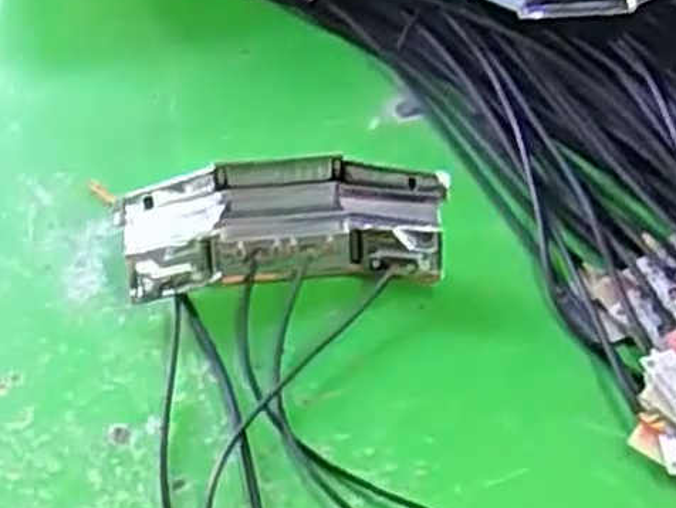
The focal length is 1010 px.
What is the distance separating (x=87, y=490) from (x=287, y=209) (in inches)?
4.10

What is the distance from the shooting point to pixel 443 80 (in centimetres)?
36.5

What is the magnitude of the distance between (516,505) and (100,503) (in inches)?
4.45

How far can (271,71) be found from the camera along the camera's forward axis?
1.242ft

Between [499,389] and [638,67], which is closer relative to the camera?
[499,389]

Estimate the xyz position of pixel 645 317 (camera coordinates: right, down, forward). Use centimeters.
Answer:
(9.2, 1.9, 30.7)

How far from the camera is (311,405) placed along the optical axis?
0.292 metres

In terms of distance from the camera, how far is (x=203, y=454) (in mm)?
282

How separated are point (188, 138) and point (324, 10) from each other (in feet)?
0.251

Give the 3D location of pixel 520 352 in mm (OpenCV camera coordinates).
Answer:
(54, 29, 303)

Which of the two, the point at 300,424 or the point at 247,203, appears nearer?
the point at 300,424

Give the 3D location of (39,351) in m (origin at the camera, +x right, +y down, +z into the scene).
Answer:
(-0.091, 0.030, 0.304)

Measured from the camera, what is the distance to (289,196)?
318 mm

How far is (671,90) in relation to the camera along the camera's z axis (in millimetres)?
342

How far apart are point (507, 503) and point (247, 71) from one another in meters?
0.188

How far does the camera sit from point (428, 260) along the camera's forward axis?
12.13 inches

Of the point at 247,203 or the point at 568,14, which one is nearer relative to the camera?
the point at 247,203

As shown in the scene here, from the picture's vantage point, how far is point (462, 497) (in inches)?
10.86

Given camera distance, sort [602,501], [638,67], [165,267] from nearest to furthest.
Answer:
[602,501], [165,267], [638,67]

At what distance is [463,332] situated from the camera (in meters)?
0.307

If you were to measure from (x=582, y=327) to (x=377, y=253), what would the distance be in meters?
0.066

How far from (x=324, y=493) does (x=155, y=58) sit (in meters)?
0.187

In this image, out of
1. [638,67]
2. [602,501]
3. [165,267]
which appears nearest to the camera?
[602,501]
